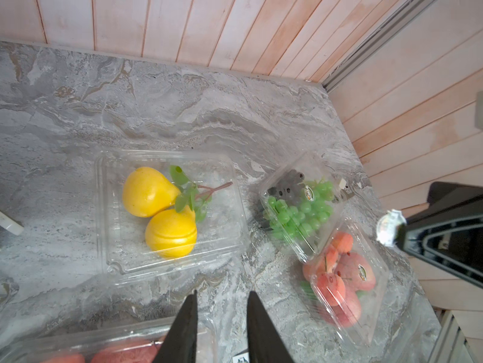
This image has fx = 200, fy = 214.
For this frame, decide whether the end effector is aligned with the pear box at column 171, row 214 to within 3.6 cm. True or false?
False

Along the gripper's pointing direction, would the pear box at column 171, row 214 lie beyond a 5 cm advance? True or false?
True

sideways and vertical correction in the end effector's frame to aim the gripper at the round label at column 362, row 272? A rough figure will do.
Aligning the claw with the round label at column 362, row 272 in the gripper's own frame takes 23 cm to the right and 18 cm down.

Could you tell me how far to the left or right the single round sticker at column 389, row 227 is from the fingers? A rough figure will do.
For the fingers to line up with the single round sticker at column 389, row 227, the hand should shift 12 cm to the right.

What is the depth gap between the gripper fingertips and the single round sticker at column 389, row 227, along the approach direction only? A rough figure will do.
In the gripper's forward direction, the gap from the tips to the single round sticker at column 389, row 227 measures 5 cm.

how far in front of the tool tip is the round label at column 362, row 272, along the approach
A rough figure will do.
Moving straight along its axis, the tool tip reaches the level of the round label at column 362, row 272 after 17 cm.

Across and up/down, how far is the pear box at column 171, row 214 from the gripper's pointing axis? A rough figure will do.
The sideways and vertical offset from the gripper's axis to the pear box at column 171, row 214 is 6 cm to the left and 5 cm down.

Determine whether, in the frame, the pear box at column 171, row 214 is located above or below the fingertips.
In the frame, the pear box at column 171, row 214 is above the fingertips.

